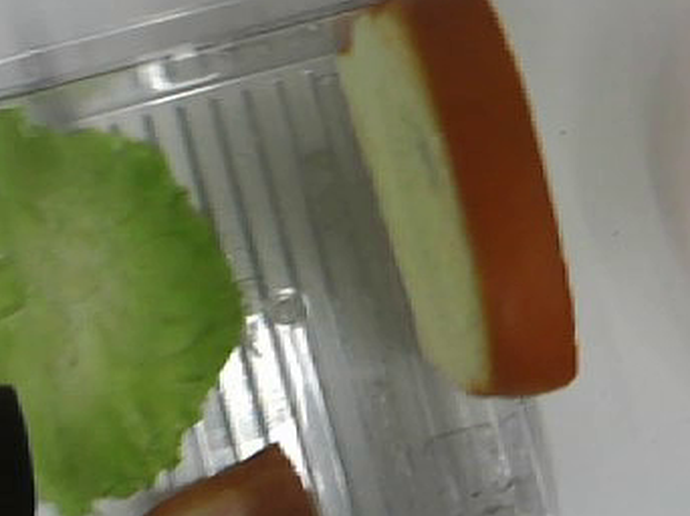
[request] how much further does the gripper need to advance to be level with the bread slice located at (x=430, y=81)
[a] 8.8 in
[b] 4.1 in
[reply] b
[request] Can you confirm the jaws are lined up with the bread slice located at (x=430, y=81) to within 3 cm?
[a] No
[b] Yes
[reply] b
